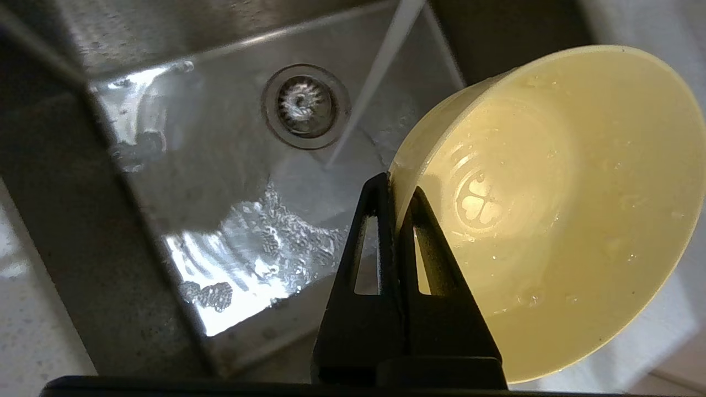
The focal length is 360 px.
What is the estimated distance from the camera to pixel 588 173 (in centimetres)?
16.2

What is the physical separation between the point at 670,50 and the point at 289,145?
16.98 inches

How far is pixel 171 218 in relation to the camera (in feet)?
1.365

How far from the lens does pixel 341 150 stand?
48.1 cm

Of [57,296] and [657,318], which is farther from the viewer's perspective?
[657,318]

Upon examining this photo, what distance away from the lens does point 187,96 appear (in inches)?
16.92

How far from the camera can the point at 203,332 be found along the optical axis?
0.411 m

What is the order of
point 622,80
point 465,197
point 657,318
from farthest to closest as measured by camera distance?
1. point 657,318
2. point 465,197
3. point 622,80

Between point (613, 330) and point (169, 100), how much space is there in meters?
0.463

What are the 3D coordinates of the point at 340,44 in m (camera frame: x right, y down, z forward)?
(-0.019, -0.220, 0.489)

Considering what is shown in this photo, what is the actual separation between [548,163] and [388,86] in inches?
14.59

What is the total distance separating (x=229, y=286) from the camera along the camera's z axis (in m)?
0.426

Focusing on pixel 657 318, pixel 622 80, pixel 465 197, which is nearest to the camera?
pixel 622 80

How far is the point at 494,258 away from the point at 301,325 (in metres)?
0.321

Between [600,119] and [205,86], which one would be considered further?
[205,86]

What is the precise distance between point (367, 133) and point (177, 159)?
242 millimetres

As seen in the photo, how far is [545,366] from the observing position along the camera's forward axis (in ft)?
0.463

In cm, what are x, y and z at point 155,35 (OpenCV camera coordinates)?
(-20.6, -17.6, 36.8)

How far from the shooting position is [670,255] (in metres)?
0.137

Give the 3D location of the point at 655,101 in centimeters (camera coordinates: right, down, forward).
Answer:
(10.7, -3.7, 12.6)

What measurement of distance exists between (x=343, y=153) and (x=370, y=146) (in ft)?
0.131

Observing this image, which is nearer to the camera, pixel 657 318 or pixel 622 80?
pixel 622 80

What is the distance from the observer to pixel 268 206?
44.9 centimetres
